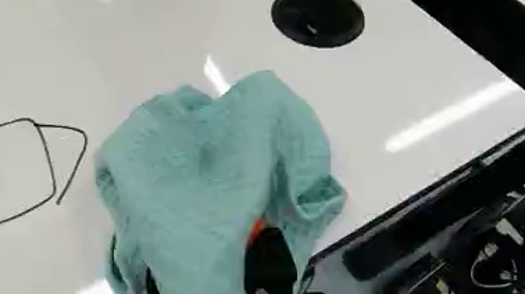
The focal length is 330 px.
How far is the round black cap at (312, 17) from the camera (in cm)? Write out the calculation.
True span ≈ 9.0 cm
Opposite edges: (271, 17), (364, 17)
Span in the image = 364 - 271 = 93 px
Distance from the camera = focal length × true span / span in the image = 330 × 9.0 / 93 = 31.9 cm
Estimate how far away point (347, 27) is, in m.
0.312
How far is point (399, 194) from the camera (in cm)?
22.9
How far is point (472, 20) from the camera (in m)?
0.366
